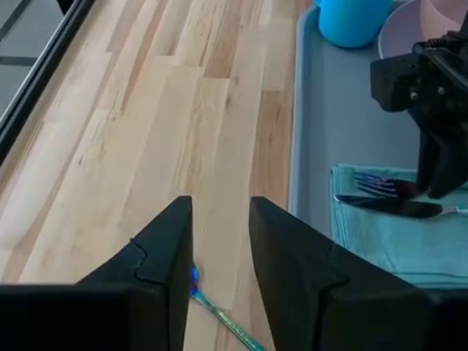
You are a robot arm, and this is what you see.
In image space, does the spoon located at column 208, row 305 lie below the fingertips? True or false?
True.
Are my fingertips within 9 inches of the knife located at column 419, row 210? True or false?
False
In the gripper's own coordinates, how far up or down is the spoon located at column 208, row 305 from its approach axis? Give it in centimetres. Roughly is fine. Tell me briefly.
The gripper should go 19 centimetres down.
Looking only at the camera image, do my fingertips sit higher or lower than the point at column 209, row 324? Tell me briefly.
In the camera image, the fingertips appear higher than the point at column 209, row 324.
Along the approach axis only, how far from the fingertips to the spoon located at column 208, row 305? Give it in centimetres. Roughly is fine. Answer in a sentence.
In the pointing direction, the distance still to close between the jaws and the spoon located at column 208, row 305 is 17 centimetres.
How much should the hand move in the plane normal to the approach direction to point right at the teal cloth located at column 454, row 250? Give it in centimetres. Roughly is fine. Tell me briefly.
The gripper should go 22 centimetres right and 14 centimetres down.
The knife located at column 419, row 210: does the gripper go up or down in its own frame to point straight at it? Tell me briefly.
Move the gripper down.
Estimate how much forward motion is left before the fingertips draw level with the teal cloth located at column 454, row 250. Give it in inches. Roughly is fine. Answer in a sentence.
Moving straight along its axis, the tool tip reaches the level of the teal cloth located at column 454, row 250 after 7 inches.
